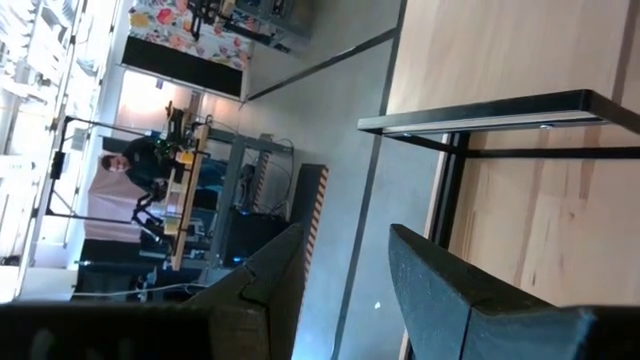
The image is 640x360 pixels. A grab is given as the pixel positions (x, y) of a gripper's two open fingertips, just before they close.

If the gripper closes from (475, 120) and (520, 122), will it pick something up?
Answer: No

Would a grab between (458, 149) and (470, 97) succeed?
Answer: Yes

